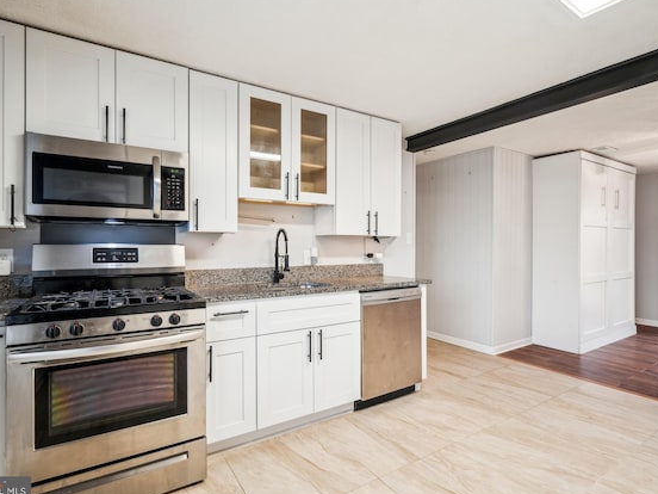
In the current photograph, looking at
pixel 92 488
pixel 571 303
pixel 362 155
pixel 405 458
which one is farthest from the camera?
pixel 571 303

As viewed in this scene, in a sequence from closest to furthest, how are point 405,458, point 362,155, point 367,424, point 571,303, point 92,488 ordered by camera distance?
1. point 92,488
2. point 405,458
3. point 367,424
4. point 362,155
5. point 571,303

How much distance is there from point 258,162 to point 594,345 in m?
4.62

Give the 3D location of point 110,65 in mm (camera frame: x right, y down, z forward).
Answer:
(-1327, -1103, 2216)

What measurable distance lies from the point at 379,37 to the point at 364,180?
51.4 inches

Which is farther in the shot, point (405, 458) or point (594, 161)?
point (594, 161)

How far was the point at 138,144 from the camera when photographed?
2311 millimetres

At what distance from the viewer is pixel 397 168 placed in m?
3.53

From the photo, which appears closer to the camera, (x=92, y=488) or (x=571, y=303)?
(x=92, y=488)

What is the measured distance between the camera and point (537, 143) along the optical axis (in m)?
4.13

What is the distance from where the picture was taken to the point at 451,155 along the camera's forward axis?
473 centimetres

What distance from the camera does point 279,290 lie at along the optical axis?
2496 mm

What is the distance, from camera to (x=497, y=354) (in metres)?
4.26

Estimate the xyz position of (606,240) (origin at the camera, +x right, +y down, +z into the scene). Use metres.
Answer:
(3.61, -0.08, 4.71)

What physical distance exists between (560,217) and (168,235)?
4399 millimetres

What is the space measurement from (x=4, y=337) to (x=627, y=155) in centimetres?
631

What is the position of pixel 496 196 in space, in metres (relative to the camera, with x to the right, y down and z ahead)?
(2.00, -0.60, 4.33)

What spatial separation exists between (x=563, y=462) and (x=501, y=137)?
305 cm

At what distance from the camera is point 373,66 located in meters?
2.49

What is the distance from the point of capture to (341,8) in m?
1.90

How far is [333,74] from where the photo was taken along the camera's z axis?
8.54 feet

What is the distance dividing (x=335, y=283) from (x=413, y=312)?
70 cm

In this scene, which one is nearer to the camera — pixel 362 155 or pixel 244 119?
pixel 244 119
